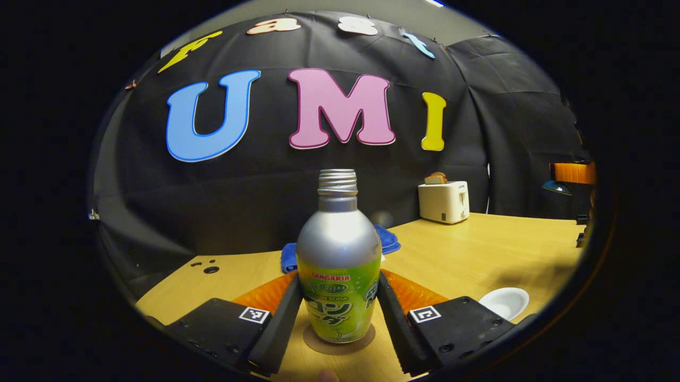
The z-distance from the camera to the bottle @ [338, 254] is 0.09 m.
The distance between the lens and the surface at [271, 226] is 0.47 m.
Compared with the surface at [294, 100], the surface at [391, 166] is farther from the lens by 0.14 m.
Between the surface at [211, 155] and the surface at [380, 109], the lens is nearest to the surface at [211, 155].
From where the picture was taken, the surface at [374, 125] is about 0.51 m away.
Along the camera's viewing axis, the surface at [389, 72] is 0.49 m out.
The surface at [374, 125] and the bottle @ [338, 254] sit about 0.53 m from each other.
